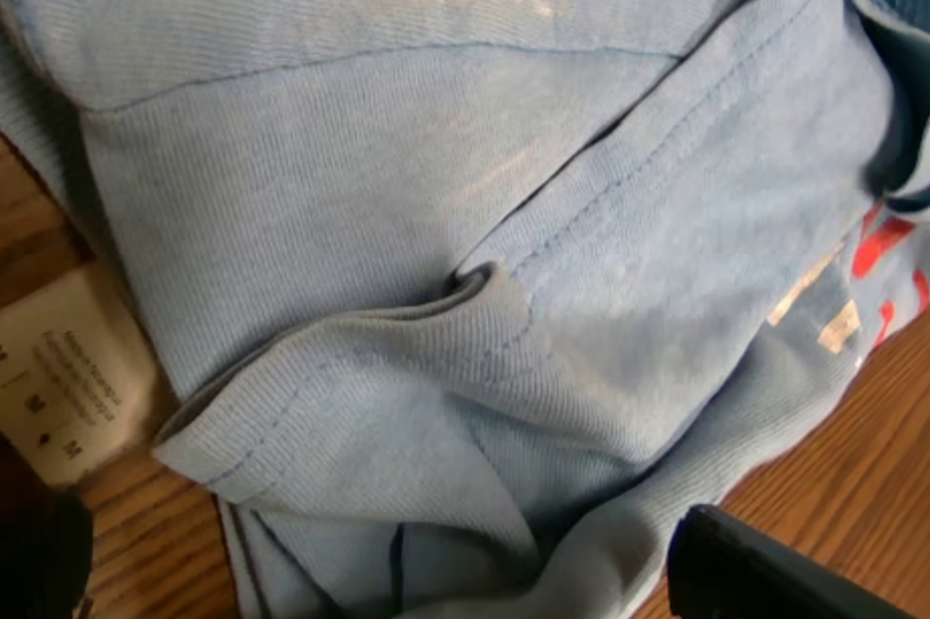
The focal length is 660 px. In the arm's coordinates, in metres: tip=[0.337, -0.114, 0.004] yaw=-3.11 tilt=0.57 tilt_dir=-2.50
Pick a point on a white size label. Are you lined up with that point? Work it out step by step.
White size label: at (59, 376)
Where the gripper would land: (374, 528)
Gap right in the picture ≈ -0.039 m
Gap up in the picture ≈ 0.022 m
Picture right, in the arm's axes = (cos(yaw), sin(yaw)) = (cos(-3.11), sin(-3.11)) = (-1.000, -0.032)
Picture up, in the arm's axes = (-sin(yaw), cos(yaw)) = (0.032, -1.000)
Move = gap right × picture right + gap up × picture up = -0.039 × (-1.000, -0.032) + 0.022 × (0.032, -1.000) = (0.040, -0.021) m
New position = tip + move = (0.337, -0.114) + (0.040, -0.021) = (0.377, -0.135) m
Distance to move = √(0.040² + (-0.021)²) = 0.045 m
Lined up (within 0.02 m)? 0.045 ≥ 0.02, so no
